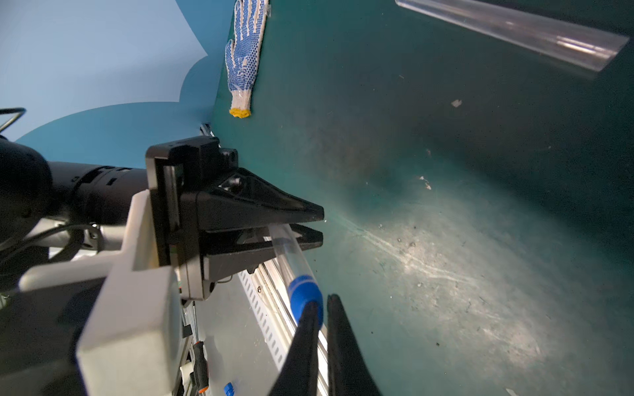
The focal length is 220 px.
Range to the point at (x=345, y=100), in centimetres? 24.6 centimetres.
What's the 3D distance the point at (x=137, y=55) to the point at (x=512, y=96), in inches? 24.5 inches.
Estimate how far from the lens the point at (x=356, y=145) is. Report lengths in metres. 0.234 metres.
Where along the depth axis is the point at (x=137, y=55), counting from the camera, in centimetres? 45.7 centimetres.
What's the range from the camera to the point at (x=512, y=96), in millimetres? 145 millimetres.
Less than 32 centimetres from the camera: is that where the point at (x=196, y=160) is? Yes.
